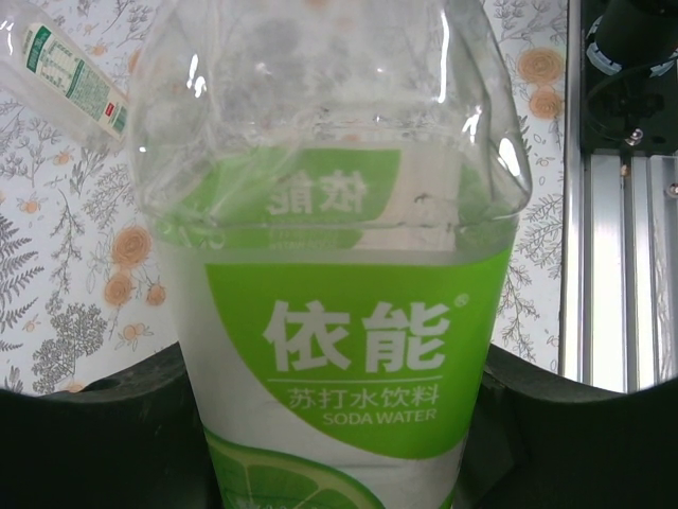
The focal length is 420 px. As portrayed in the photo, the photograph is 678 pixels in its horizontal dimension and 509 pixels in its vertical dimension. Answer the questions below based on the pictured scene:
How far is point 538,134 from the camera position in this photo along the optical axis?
1.154ft

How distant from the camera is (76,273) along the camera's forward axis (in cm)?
38.7

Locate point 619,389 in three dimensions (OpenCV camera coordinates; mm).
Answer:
(199, 94, 287)

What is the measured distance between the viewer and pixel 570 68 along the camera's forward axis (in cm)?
36.5

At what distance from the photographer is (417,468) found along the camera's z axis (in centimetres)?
7.2

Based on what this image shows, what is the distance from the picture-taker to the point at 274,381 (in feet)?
0.205

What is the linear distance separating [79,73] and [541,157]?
0.399 m

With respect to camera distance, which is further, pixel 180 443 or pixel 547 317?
pixel 547 317

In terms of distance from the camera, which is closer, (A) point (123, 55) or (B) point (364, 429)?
(B) point (364, 429)

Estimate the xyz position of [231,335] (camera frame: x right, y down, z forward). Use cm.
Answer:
(-1.5, 1.2, 6.1)

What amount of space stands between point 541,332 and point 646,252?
10.1 cm

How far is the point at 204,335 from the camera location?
0.064 metres

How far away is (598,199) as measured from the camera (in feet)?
1.077

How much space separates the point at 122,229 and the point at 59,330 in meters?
0.105

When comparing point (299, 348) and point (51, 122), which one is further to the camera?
point (51, 122)

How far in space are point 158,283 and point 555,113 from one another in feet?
1.243

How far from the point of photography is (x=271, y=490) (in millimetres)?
74

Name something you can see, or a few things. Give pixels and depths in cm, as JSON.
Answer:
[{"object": "green bottle", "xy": [339, 265], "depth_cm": 5.4}]
